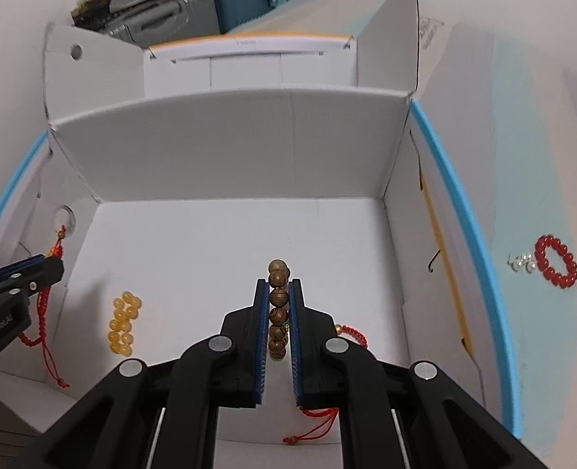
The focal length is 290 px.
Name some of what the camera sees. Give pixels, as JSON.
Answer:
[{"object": "wooden bead bracelet", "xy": [278, 311]}, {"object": "yellow bead bracelet", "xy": [122, 324]}, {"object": "red bead bracelet", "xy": [556, 260]}]

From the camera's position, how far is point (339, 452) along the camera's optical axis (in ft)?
0.529

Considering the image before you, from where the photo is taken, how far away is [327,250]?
9.90 inches

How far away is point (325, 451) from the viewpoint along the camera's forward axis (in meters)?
0.162

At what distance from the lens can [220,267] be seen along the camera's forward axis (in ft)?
0.806

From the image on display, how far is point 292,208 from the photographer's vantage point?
278 mm

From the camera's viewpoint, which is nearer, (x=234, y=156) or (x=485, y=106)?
(x=234, y=156)

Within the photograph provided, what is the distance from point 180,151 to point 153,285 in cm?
12.3

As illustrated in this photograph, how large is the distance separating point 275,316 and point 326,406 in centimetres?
5.9

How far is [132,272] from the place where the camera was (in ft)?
0.797

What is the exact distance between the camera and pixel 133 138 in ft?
0.723

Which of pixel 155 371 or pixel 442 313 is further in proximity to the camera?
pixel 442 313

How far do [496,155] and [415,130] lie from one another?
267mm

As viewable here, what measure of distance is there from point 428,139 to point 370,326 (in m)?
0.144

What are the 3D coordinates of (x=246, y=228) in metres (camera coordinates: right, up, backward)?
(-0.039, 0.006, -0.267)

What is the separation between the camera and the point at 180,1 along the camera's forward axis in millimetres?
551

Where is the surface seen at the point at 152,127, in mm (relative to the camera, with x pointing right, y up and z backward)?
(-116, 91, -212)

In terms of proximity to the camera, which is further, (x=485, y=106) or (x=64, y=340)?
(x=485, y=106)
